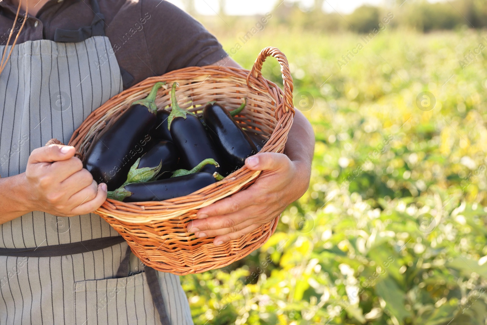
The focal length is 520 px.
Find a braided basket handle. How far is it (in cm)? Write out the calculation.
Position in the image: (283, 69)
Edges: (262, 50), (293, 113)
Apparent span = √((293 − 262)² + (113 − 50)²) = 70 px
Physical span ≈ 11.4 cm
Depth = focal length × physical span ÷ apparent span = 520 × 11.4 ÷ 70 = 84.7 cm
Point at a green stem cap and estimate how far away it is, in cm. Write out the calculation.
Position in the image: (195, 168)
Edges: (171, 176), (216, 161)
Apparent span = √((216 − 171)² + (176 − 161)²) = 47 px
Physical span ≈ 7.5 cm
Depth = focal length × physical span ÷ apparent span = 520 × 7.5 ÷ 47 = 83.0 cm
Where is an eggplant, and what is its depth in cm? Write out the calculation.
Position in the image: (123, 143)
Edges: (97, 181), (164, 83)
Apparent span = √((164 − 97)² + (181 − 83)²) = 119 px
Physical span ≈ 19.6 cm
Depth = focal length × physical span ÷ apparent span = 520 × 19.6 ÷ 119 = 85.6 cm
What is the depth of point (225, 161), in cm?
88.3
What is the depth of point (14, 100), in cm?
82.9
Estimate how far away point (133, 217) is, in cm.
70.0
